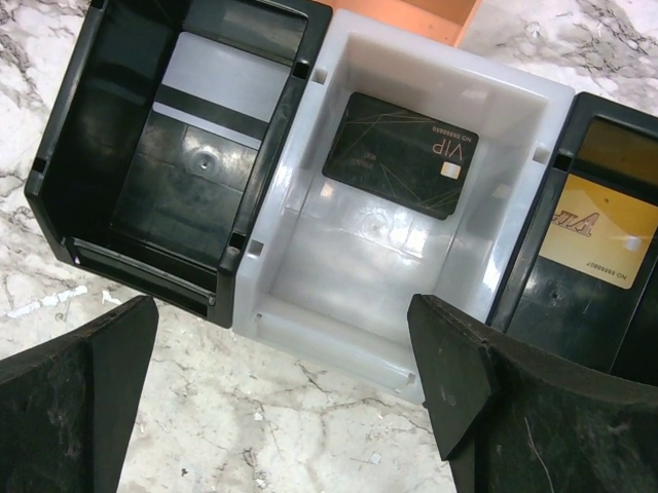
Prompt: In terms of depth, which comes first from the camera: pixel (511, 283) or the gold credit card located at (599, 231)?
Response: pixel (511, 283)

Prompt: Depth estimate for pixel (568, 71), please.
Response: roughly 29.1cm

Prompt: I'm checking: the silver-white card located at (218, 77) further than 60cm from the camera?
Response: no

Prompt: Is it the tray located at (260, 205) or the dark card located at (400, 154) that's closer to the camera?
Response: the tray

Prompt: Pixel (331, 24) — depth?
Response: roughly 21.7cm

